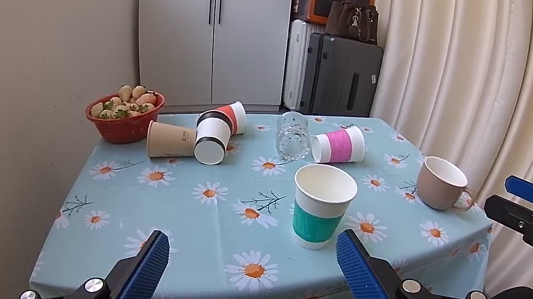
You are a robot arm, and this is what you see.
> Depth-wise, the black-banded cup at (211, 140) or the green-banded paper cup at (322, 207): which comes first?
The green-banded paper cup, by the look of it.
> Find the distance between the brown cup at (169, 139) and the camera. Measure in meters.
Around 0.443 m.
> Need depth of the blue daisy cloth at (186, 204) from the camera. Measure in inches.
About 14.7 in from the camera.
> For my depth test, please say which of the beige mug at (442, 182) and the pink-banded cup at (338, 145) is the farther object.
The pink-banded cup, I'd say.
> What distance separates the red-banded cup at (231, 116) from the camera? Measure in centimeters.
Looks like 53.0 cm.
